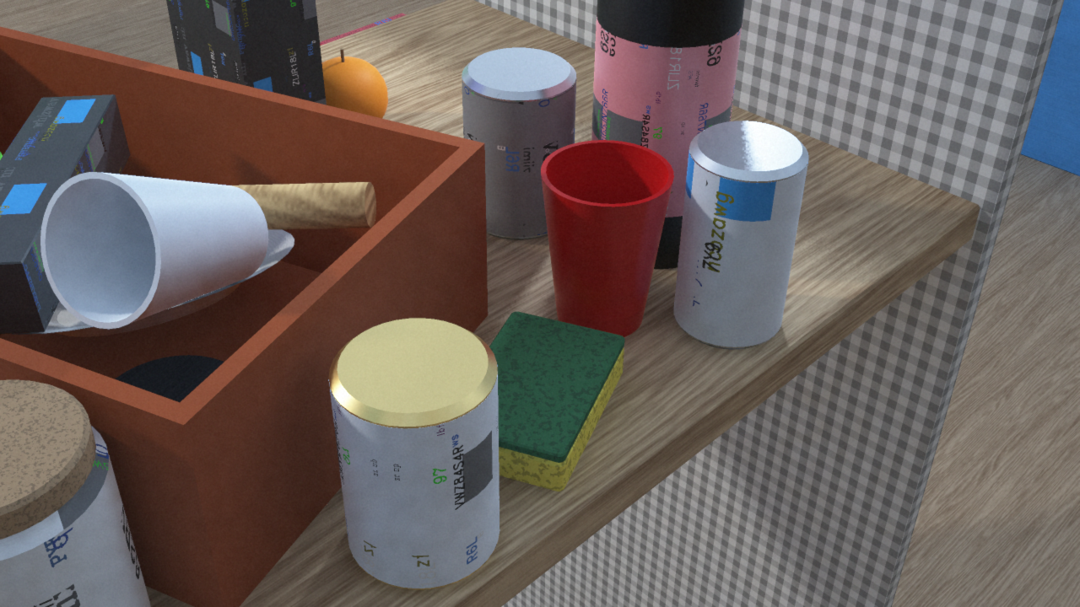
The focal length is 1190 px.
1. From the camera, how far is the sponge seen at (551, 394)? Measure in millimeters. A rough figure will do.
631 millimetres
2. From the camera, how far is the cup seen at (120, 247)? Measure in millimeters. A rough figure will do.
592 millimetres
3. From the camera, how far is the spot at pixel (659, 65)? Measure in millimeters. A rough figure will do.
691 millimetres
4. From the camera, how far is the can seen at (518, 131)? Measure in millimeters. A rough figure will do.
749 millimetres
